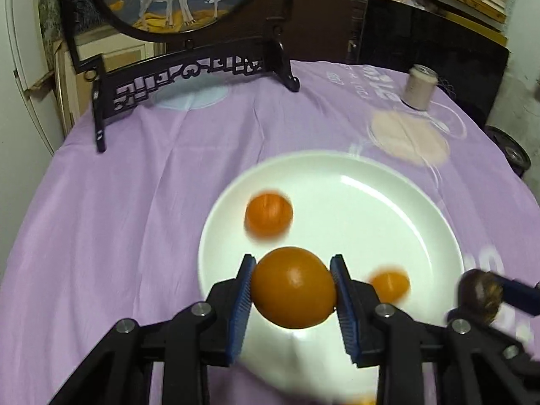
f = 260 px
Which one is farther, camera-wise: the purple cloth or the orange fruit seen at <292, 291>?
[A] the purple cloth [B] the orange fruit
[A]
the orange fruit seen at <292, 291> how wide
[A] 3 cm [B] 2 cm
[A]
What's the range from the camera to the white plate?
[A] 14 cm [B] 29 cm
[B]
